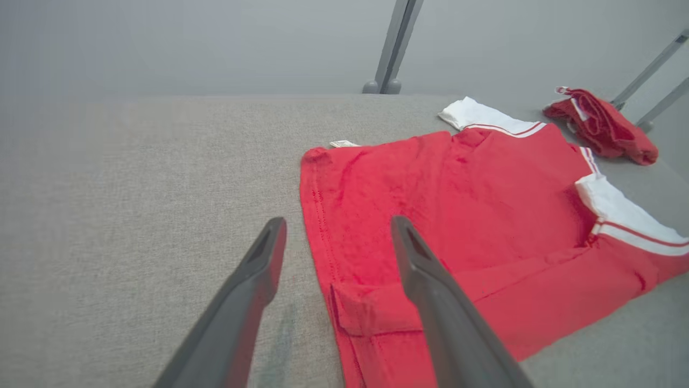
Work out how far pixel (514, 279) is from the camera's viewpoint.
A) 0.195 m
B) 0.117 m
A

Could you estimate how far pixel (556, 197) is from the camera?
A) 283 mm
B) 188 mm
A

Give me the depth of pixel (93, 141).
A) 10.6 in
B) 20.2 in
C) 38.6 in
A

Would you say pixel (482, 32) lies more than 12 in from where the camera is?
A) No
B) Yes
B

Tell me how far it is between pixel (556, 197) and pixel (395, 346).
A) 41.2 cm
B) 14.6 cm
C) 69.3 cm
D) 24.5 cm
D

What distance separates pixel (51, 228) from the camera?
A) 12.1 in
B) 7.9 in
B

